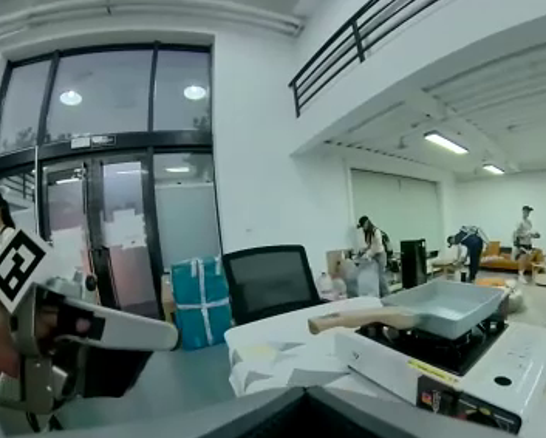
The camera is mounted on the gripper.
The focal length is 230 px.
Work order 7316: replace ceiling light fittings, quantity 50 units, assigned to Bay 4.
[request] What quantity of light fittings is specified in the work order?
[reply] 50 units
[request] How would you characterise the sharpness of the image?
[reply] The image is somewhat soft, with little fine detail in the background.
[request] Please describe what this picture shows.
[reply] The picture shows a wide-angle view of a white-walled indoor space with a pan on a portable stove in the foreground, a black-backed chair, glass doors, and several people in the background.
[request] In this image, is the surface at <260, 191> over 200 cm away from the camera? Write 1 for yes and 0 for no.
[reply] 1
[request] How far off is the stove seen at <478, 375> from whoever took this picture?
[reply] ~18 cm
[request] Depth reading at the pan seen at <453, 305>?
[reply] ~37 cm
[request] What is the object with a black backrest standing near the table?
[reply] An office chair
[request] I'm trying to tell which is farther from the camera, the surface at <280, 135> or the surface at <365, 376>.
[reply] the surface at <280, 135>
